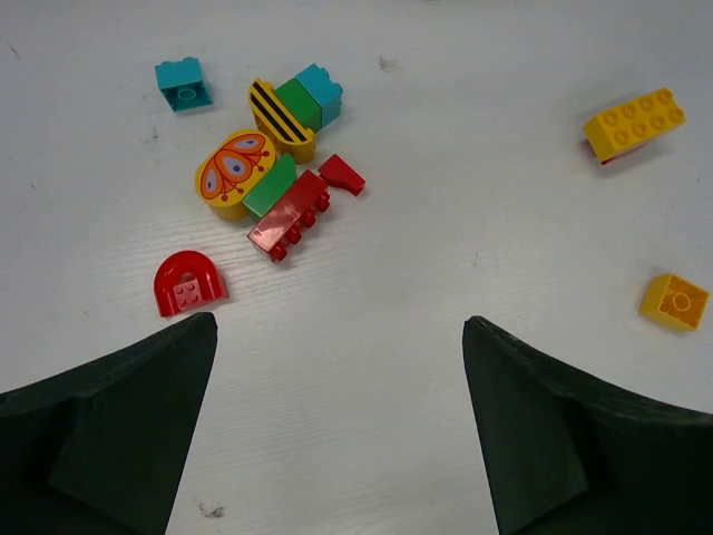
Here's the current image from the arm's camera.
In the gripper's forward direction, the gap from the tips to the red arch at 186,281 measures 10.5 cm.
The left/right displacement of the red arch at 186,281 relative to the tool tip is 11.0 cm left.
